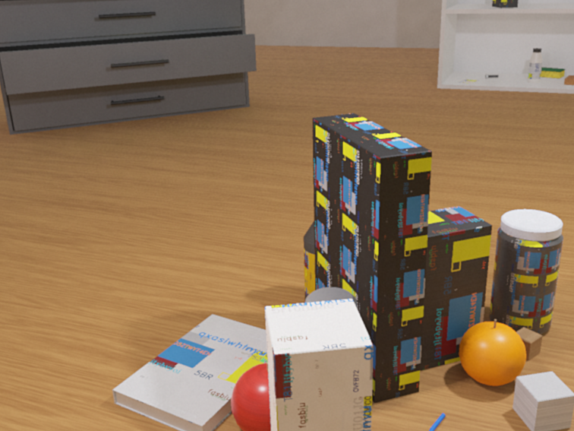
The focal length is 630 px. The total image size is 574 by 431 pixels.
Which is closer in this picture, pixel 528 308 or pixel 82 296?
pixel 528 308

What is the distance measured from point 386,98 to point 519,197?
3.454 feet

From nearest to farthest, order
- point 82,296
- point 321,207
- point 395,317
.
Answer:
1. point 395,317
2. point 321,207
3. point 82,296

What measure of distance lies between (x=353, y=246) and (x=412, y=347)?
12.8cm

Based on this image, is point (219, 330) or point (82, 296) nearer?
point (219, 330)

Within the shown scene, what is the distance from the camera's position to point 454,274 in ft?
2.350

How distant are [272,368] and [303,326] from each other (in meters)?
0.040

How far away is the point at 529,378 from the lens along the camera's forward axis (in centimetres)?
66.4

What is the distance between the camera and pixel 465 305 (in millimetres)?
739

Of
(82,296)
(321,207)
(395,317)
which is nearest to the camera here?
(395,317)

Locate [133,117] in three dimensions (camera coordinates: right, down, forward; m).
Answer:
(-0.497, -0.317, 2.038)

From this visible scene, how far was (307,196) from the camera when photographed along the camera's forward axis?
1.328 m

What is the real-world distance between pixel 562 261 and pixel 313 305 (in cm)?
64.8

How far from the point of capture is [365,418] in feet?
1.588

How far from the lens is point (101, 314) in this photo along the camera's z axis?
0.899 m

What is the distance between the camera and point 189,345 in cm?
78.4

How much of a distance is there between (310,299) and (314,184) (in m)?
0.183

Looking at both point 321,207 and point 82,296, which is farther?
point 82,296

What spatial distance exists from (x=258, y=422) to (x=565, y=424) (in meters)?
0.317

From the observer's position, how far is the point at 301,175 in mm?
1464

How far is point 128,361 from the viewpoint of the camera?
2.588 feet

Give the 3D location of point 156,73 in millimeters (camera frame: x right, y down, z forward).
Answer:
(-395, -428, 1902)

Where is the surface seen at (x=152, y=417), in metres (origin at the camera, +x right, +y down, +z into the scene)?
(-0.147, 0.220, 0.687)
